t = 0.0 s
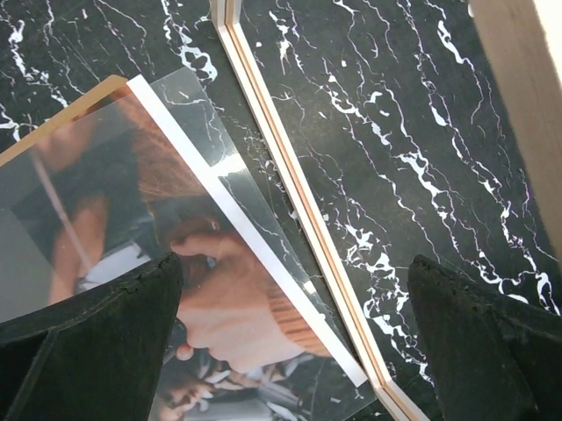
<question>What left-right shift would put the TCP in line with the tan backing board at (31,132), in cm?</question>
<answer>left 24.7</answer>
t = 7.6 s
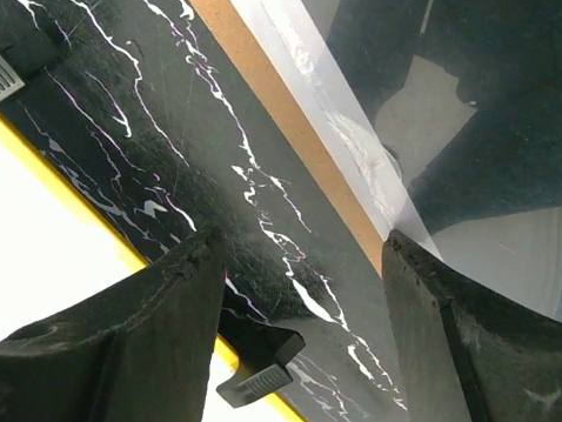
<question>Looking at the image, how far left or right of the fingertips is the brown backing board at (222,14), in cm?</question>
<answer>left 1.9</answer>
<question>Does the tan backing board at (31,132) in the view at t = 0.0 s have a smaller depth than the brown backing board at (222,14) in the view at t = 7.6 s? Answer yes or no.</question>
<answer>no</answer>
